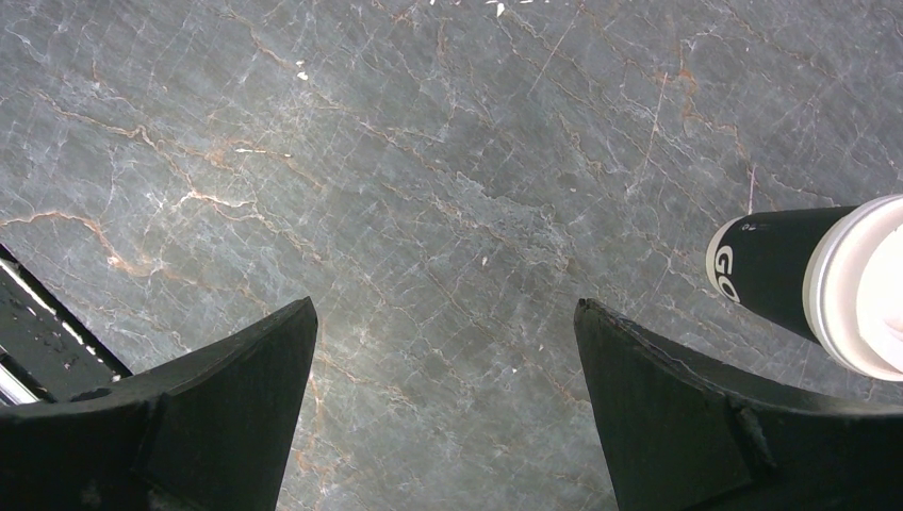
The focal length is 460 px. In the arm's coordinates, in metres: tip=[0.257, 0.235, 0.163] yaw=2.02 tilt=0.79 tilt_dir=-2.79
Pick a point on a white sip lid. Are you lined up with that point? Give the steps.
White sip lid: at (854, 272)
Where the gripper would land if it went straight down: (423, 258)
Gap right in the image ≈ 0.186 m
Gap up in the image ≈ 0.004 m
Image right, in the arm's axes = (cos(yaw), sin(yaw)) = (cos(2.02), sin(2.02)) = (-0.434, 0.901)
Image up, in the arm's axes = (-sin(yaw), cos(yaw)) = (-0.901, -0.434)
Move = gap right · image right + gap up · image up = 0.186 · (-0.434, 0.901) + 0.004 · (-0.901, -0.434) = (-0.084, 0.166) m
Goal = tip + move = (0.257, 0.235) + (-0.084, 0.166) = (0.173, 0.401) m
Distance to move = √((-0.084)² + 0.166²) = 0.186 m
Lined up (within 0.02 m)? 0.186 ≥ 0.02, so no
